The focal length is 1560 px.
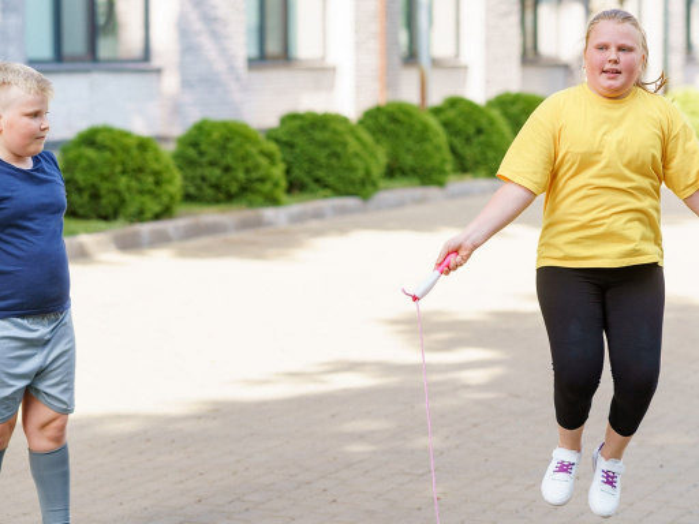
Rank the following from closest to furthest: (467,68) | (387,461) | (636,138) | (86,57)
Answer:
(636,138) → (387,461) → (86,57) → (467,68)

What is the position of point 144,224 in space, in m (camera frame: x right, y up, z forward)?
(-2.04, 0.37, 15.49)

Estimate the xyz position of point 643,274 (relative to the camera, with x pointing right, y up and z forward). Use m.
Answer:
(0.99, -0.04, 5.24)

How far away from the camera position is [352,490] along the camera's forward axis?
245 inches

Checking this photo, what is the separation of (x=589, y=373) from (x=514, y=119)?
20214 mm

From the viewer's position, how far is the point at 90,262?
13.9m

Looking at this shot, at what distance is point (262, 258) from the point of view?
14255mm

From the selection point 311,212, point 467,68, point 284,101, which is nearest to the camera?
point 311,212

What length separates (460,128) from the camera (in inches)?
897

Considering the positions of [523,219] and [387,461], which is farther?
[523,219]

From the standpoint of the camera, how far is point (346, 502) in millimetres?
6016

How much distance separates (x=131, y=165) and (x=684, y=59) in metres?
30.9

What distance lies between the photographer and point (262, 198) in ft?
57.4

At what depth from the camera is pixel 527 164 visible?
5.11 m

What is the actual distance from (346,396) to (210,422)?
2.93ft

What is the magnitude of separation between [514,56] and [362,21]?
6.16m

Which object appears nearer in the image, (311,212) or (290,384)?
(290,384)

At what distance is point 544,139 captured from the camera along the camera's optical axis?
16.8 ft

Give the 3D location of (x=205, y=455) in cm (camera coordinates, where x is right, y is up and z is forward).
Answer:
(-64, -85, 689)

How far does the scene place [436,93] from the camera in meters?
30.2

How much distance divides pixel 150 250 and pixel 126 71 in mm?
7550

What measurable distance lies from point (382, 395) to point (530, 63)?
88.2 ft

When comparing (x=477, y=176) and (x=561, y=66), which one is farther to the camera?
(x=561, y=66)
